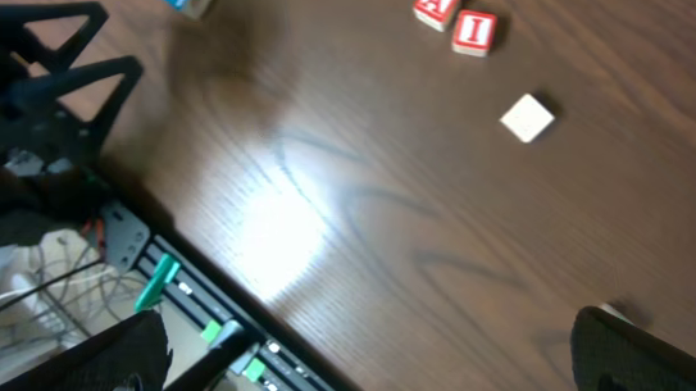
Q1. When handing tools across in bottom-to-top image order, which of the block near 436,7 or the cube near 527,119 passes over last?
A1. the block

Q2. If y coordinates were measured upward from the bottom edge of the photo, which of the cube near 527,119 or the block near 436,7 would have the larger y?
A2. the block

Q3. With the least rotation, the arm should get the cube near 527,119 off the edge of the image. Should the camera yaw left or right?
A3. left

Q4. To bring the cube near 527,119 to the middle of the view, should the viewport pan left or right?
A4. right

